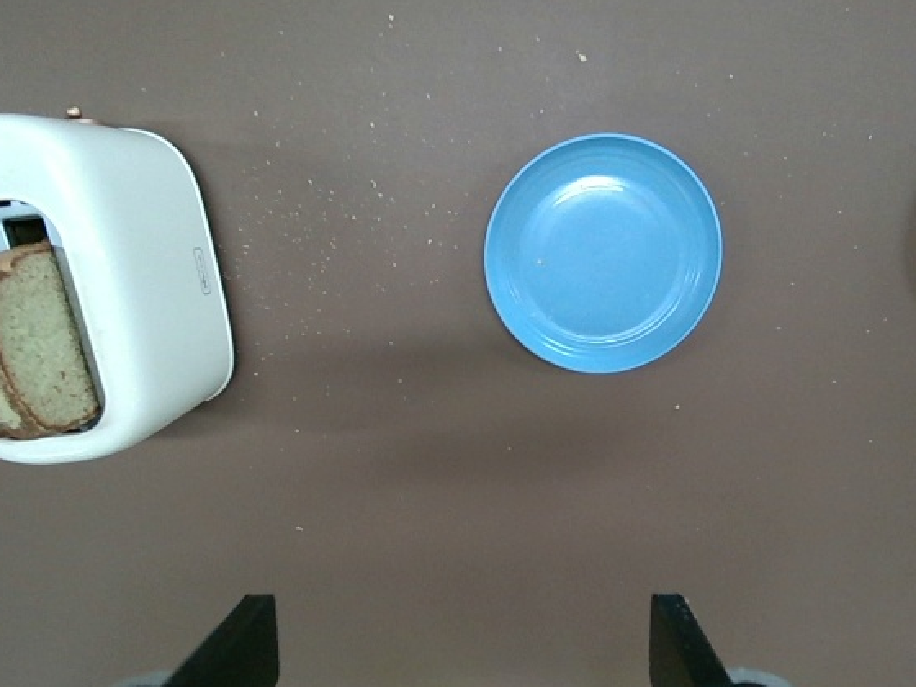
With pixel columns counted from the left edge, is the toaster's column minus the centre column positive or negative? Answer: Negative
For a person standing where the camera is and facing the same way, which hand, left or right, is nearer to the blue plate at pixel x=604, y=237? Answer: Right
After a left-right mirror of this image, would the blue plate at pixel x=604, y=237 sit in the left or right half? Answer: Left
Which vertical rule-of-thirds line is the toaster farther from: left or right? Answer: Right
